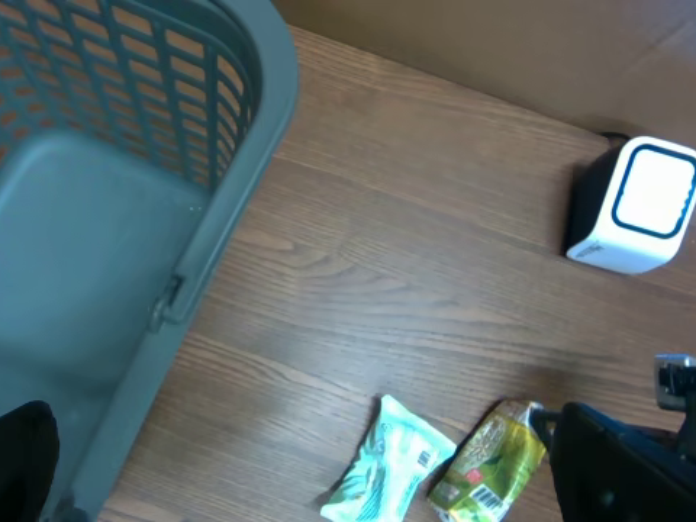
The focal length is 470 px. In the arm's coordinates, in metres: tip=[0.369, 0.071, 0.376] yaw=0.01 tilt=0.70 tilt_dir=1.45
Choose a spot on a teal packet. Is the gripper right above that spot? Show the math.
Teal packet: at (405, 448)
Going straight down, the gripper lands at: (254, 387)
Gap right in the picture ≈ 0.140 m
Gap up in the picture ≈ -0.054 m
Picture right, in the arm's axes = (cos(yaw), sin(yaw)) = (cos(0.01), sin(0.01)) = (1.000, 0.010)
Picture up, in the arm's axes = (-sin(yaw), cos(yaw)) = (-0.010, 1.000)
Move = gap right · picture right + gap up · picture up = 0.140 · (1.000, 0.010) + (-0.054) · (-0.010, 1.000) = (0.141, -0.053) m
Target = tip + move = (0.369, 0.071) + (0.141, -0.053) = (0.510, 0.018) m
Length of the move = √(0.141² + (-0.053)²) = 0.151 m
Lined up (within 0.02 m)? 0.151 ≥ 0.02, so no
